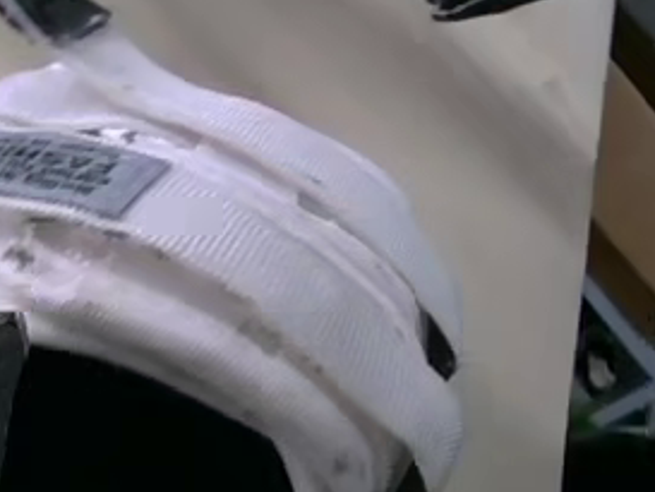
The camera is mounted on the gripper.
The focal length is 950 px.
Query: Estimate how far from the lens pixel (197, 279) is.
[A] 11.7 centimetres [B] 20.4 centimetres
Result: [A]
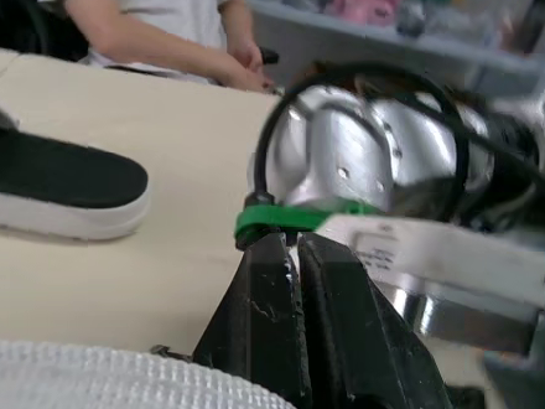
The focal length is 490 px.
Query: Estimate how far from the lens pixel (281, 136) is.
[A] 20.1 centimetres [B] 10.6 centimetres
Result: [A]
